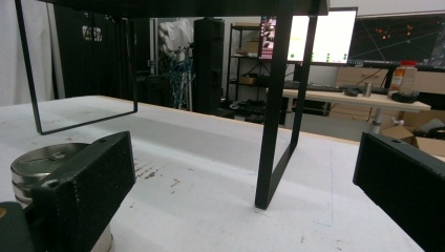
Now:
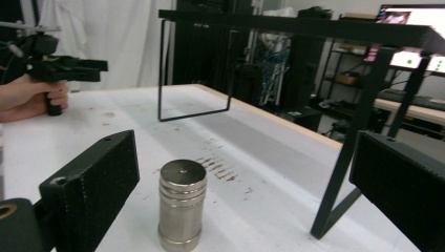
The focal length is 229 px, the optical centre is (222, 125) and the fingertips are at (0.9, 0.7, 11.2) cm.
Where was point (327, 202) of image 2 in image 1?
[265, 171]
